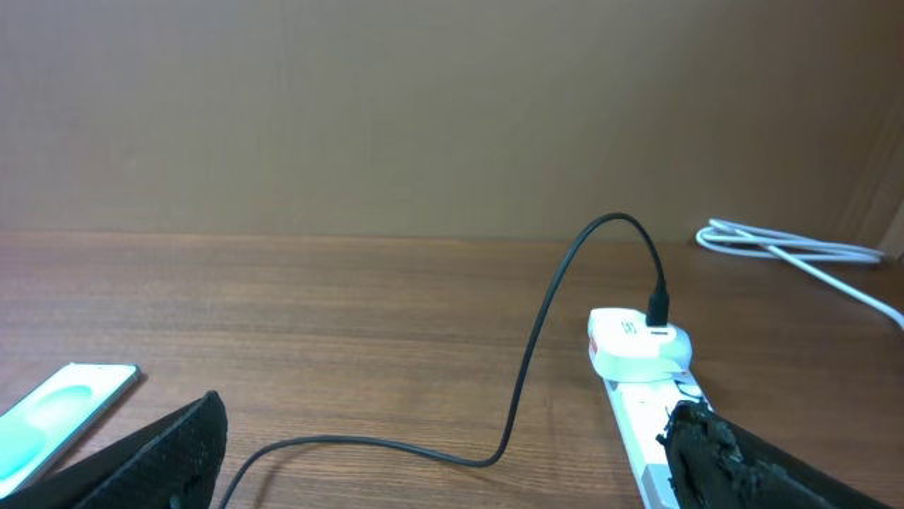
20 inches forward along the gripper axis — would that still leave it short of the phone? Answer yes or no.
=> no
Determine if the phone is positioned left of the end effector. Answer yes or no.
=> yes
